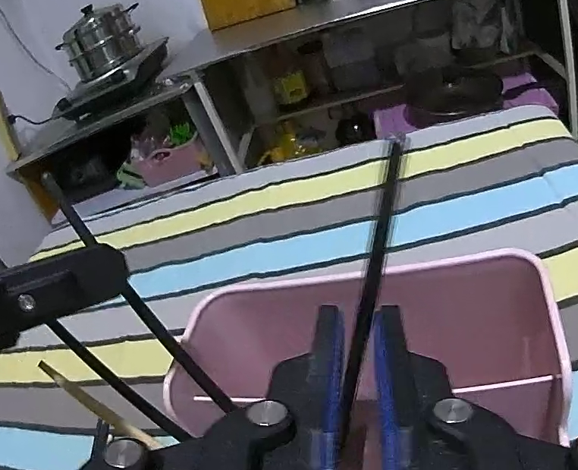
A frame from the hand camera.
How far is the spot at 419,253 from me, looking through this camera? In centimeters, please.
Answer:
38.3 centimeters
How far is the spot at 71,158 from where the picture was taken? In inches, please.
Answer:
59.9 inches
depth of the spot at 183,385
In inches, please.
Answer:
7.3 inches
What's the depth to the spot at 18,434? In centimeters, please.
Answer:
38.5 centimeters
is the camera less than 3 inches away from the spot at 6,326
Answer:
no
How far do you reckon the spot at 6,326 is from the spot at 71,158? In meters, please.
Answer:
1.604 meters
